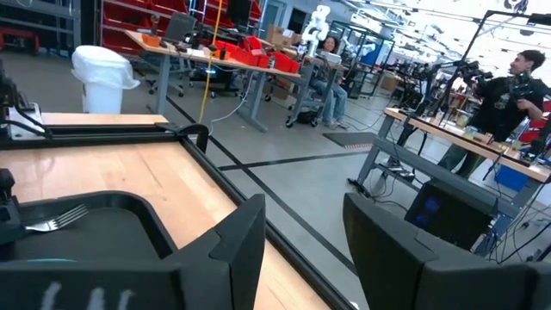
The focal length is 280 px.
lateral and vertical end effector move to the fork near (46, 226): left 33 centimeters, down 17 centimeters
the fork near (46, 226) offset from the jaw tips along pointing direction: 23 centimeters
